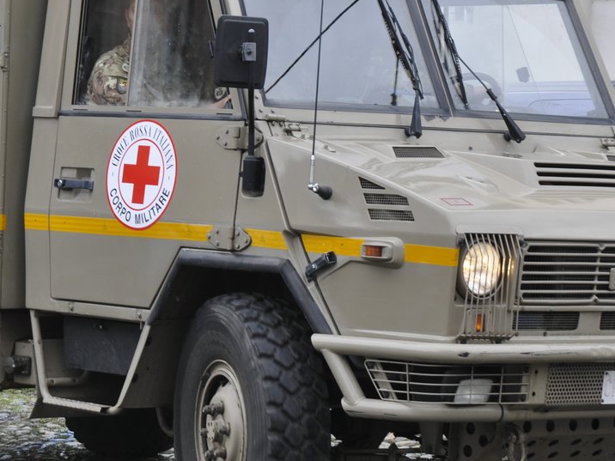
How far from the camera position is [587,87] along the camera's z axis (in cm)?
756

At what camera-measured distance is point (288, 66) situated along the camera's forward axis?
269 inches

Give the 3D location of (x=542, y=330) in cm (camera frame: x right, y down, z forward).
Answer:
(82, 35, 608)

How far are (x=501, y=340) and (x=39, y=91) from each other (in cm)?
252

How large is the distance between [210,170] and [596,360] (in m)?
1.68

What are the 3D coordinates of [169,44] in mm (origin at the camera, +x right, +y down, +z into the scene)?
(-562, -760, 7069)

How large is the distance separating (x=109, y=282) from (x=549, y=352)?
6.65 feet

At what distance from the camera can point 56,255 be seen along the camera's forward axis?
7327mm

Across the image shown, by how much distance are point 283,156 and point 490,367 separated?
44.0 inches

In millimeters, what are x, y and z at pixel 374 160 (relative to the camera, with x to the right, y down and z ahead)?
(243, -257, 6360)

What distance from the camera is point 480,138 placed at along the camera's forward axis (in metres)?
6.97

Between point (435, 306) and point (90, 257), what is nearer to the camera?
point (435, 306)

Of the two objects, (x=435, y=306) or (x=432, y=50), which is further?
(x=432, y=50)

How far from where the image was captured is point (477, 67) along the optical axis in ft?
23.6

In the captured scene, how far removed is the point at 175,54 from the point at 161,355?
4.02 feet

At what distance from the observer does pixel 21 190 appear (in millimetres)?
7532

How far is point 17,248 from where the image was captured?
7534mm

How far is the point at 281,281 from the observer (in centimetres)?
662

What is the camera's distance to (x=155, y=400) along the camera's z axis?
7.13m

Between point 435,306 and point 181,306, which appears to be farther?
point 181,306

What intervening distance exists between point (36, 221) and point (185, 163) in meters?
0.89
